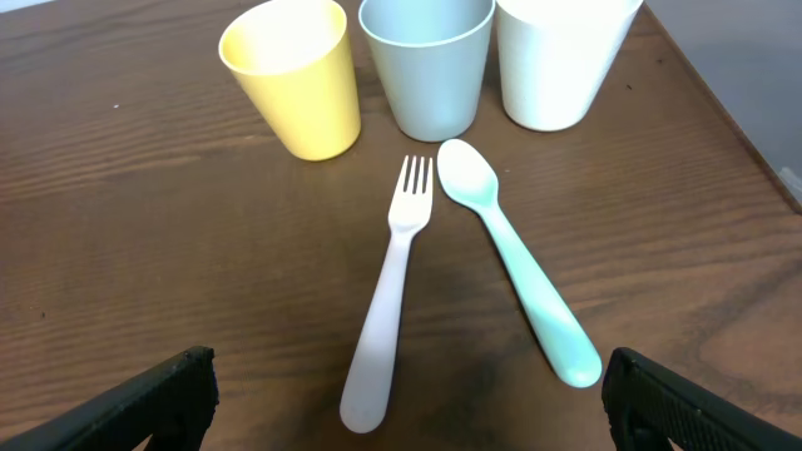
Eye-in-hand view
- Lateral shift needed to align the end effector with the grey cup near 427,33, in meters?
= right 0.016
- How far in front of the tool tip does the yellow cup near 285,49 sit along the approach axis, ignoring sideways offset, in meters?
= 0.221
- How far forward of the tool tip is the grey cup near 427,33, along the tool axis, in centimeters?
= 23.3
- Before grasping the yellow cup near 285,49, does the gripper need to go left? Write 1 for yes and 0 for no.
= 1
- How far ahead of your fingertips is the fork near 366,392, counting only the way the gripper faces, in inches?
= 2.7
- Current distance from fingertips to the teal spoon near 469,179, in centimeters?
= 17.5
